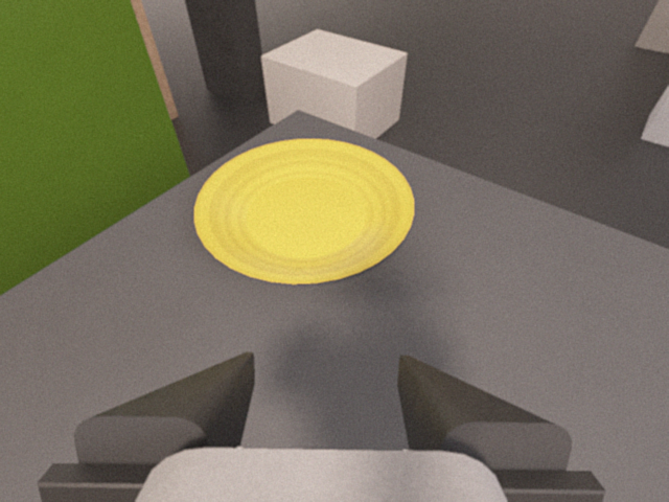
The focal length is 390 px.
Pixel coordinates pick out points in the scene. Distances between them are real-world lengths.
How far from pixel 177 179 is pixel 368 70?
994 mm

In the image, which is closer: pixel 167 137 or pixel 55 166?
pixel 55 166

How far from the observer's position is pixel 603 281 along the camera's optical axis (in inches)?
13.45

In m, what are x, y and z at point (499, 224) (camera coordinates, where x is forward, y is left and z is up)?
(0.391, -0.164, 0.027)

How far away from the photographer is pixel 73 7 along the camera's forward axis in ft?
1.924

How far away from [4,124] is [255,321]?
55.7 cm

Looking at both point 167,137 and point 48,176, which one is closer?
point 48,176

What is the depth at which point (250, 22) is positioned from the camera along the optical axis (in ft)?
5.904

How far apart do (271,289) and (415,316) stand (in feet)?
0.406

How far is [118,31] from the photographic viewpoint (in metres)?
0.651

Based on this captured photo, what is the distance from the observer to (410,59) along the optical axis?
93.92 inches

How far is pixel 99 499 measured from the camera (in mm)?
82

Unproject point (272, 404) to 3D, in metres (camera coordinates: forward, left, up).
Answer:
(0.271, 0.043, -0.106)

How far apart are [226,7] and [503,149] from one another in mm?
1347

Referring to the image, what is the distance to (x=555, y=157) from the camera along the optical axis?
66.27 inches

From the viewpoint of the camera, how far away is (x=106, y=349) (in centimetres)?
29.9

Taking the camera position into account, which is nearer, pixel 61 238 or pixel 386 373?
pixel 386 373
